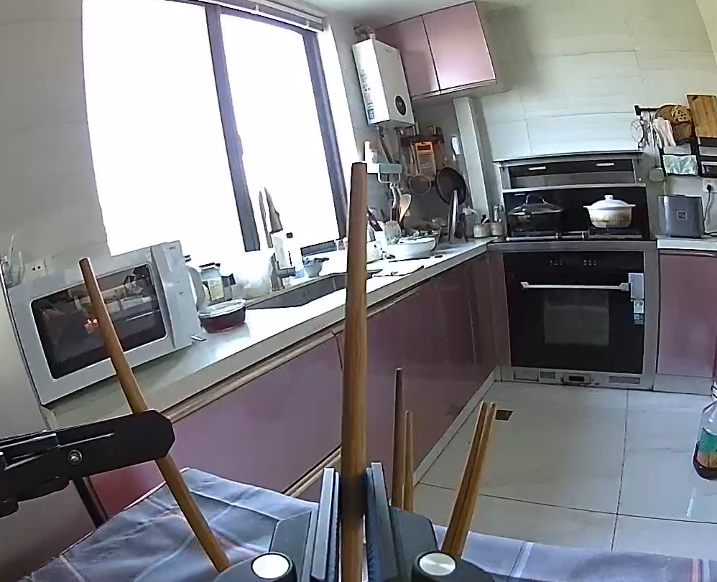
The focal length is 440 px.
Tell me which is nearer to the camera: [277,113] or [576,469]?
[576,469]

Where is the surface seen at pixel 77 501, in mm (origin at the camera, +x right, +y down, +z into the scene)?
(-408, 283, 484)

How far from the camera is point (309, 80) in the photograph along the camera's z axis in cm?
234.0

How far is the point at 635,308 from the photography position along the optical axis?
192.2 centimetres

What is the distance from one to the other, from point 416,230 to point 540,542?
73.35 inches

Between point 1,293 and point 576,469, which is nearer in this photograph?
point 1,293

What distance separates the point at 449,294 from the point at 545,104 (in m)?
1.554

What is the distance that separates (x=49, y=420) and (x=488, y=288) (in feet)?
7.134

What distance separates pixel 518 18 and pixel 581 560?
3019mm

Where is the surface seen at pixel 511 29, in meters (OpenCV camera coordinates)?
(0.976, -1.757, 2.401)

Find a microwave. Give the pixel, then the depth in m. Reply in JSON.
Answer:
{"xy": [65, 336], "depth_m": 0.754}

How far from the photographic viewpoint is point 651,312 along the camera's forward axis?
73.79 inches

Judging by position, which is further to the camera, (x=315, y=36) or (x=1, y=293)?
(x=315, y=36)

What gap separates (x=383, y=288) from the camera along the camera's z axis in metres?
1.376

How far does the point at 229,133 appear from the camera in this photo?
1.801 meters

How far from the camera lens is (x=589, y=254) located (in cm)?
201.3

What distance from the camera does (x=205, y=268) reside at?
155.0 centimetres

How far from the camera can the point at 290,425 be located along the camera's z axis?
1.000m
